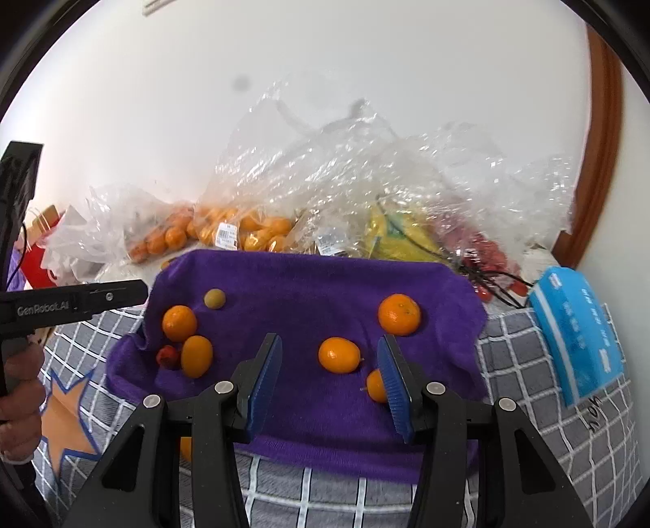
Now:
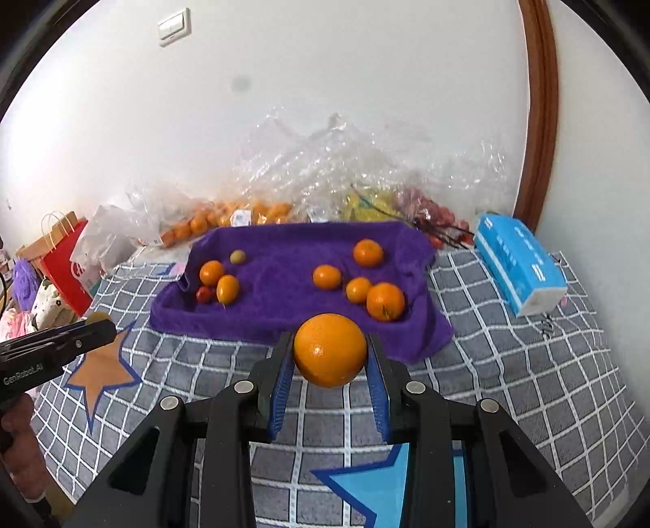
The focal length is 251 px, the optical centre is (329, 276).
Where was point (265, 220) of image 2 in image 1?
[255, 242]
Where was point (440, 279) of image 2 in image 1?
[490, 355]
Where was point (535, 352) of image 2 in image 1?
[579, 457]
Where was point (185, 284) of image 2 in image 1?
[143, 340]
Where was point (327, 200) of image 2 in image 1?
[343, 224]
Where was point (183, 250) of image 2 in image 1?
[156, 268]
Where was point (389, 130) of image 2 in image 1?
[430, 130]
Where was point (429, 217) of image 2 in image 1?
[478, 261]
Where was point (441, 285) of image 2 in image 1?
[491, 366]
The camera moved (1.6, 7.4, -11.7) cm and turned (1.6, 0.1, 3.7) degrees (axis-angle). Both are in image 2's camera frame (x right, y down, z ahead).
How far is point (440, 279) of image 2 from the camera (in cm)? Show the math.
In image 1: (490, 355)
Lens distortion: too large to triangulate
Depth ≈ 32.8 cm
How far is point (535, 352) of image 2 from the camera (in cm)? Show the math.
In image 1: (579, 457)
Lens distortion: too large to triangulate
Depth ≈ 20.6 cm
